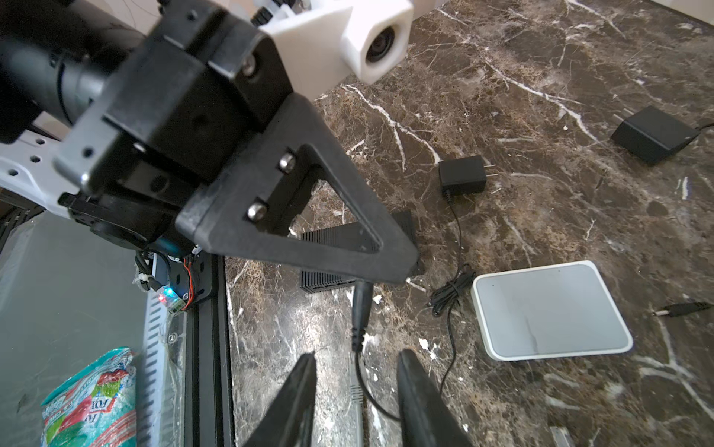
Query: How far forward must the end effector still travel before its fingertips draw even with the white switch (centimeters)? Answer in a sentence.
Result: It's 9.7cm.
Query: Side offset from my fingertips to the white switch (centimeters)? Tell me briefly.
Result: Roughly 16.7cm right for the white switch.
